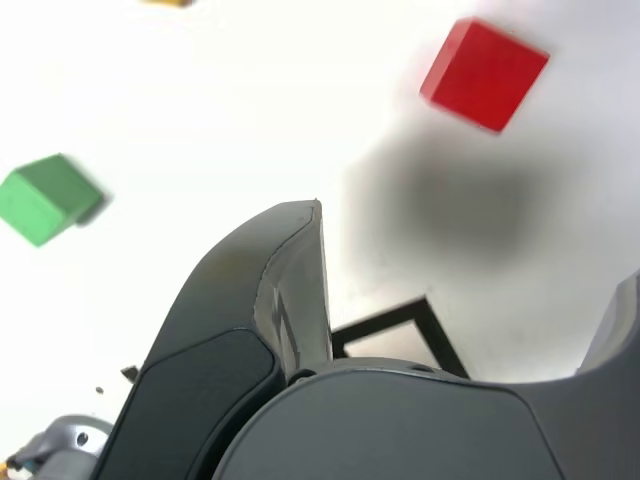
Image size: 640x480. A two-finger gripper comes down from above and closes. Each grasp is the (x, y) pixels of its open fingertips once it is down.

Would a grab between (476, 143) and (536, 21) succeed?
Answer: Yes

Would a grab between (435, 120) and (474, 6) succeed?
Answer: Yes

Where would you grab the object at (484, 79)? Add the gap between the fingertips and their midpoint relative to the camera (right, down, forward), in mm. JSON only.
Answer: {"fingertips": [[416, 45], [517, 112]], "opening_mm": 67, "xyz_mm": [82, -87, 209]}

